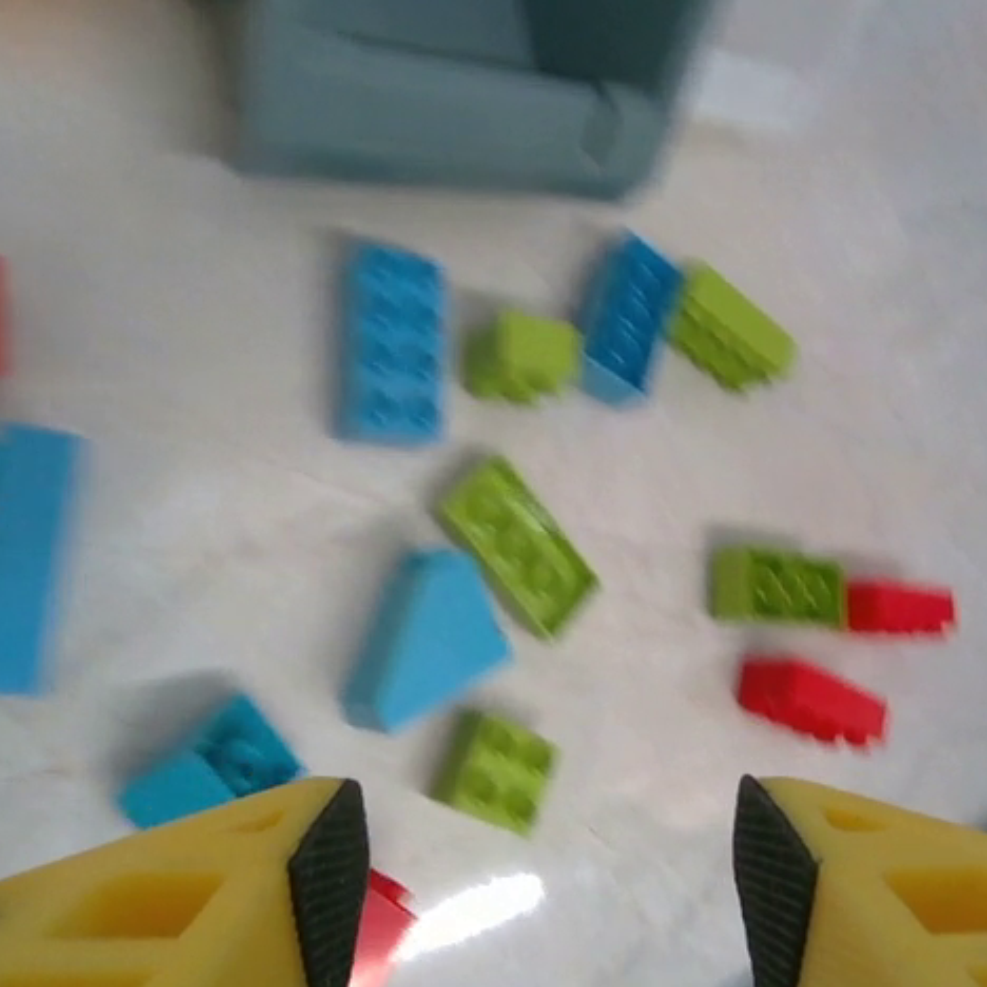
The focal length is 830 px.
To drag the blue wedge near (427, 637) across to the red brick near (380, 929), does it go up or down in the image? Answer: down
Is the blue wedge near (427, 637) to the left of the tool center point of the end effector? (Y/N) Answer: Y
Assume the gripper stays where it is. Does the red brick near (380, 929) need to move right to align with it? (Y/N) Answer: Y
with the red brick near (380, 929) as reference, is the small green brick near (494, 768) up or down in the image Answer: up
If the gripper travels 20 cm the way it's pointing, do its fingertips stop short of the point level with the blue wedge near (427, 637)? (Y/N) Answer: N
If the small green brick near (494, 768) moves right, does it get farther from the gripper? (Y/N) Answer: N
